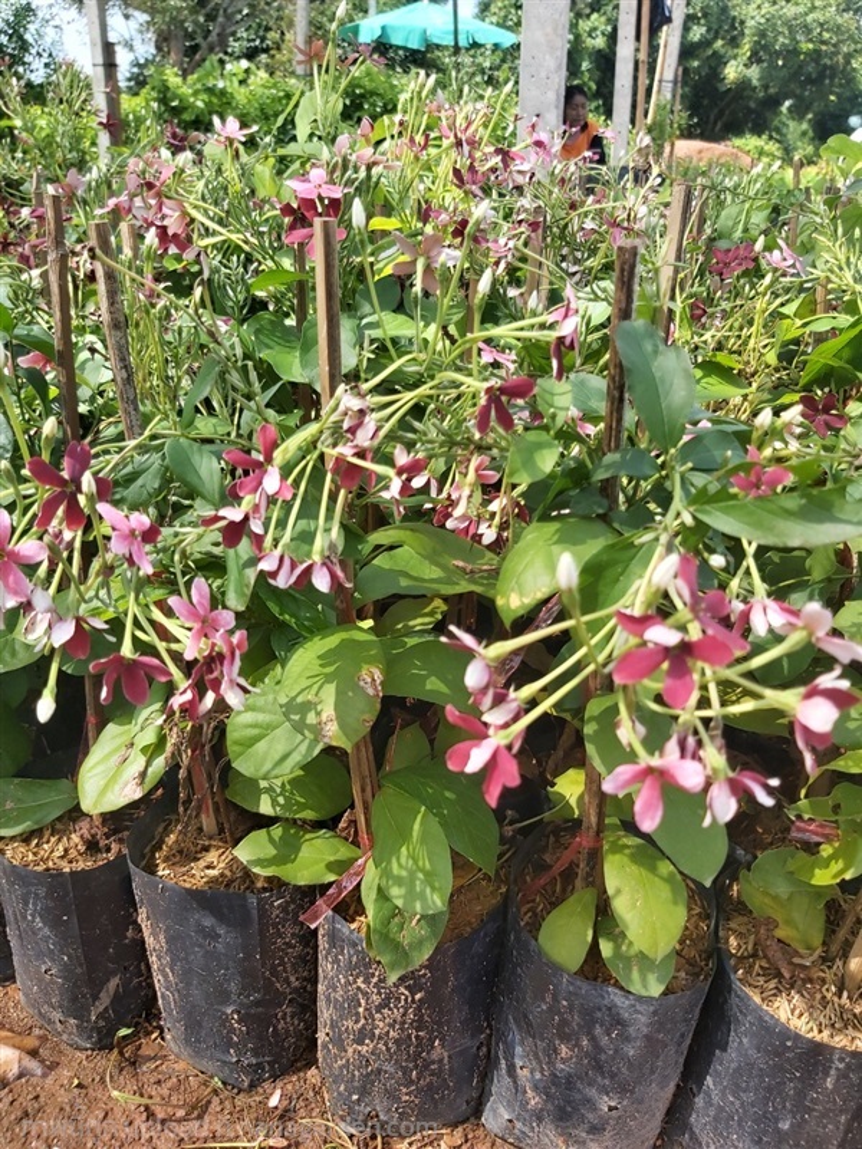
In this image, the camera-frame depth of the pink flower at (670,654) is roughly 58 cm.
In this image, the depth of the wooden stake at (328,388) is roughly 78 cm.
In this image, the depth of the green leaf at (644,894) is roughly 82 cm.
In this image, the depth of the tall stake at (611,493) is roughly 77 cm.
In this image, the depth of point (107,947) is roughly 99 cm.
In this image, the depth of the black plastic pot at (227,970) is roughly 94 cm.
